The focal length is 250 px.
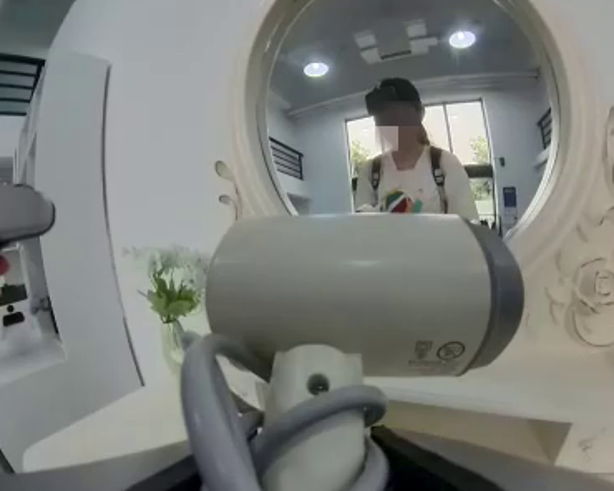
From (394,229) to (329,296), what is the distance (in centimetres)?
3.8

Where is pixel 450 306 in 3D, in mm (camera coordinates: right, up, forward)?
(56, -21, 86)

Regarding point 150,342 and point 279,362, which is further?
point 150,342

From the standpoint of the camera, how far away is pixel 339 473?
5.8cm

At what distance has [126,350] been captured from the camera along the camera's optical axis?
80.3 centimetres

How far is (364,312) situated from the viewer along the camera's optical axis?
0.293ft

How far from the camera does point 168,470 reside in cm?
4.9

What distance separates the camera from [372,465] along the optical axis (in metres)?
0.060

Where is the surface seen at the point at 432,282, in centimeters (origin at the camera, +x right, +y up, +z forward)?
(4.8, -1.3, 8.8)

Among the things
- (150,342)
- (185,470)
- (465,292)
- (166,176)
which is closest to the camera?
(185,470)

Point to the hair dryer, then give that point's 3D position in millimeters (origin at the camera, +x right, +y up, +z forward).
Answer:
(359, 296), at (19, -18, 90)

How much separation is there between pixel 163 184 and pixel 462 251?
615mm

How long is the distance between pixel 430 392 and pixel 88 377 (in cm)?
108.4

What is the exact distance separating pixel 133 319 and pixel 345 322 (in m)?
0.979

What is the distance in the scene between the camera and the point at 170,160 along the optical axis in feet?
1.737

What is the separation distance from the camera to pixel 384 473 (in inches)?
2.23

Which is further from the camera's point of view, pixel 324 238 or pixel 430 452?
pixel 324 238

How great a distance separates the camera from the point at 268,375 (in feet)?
0.310
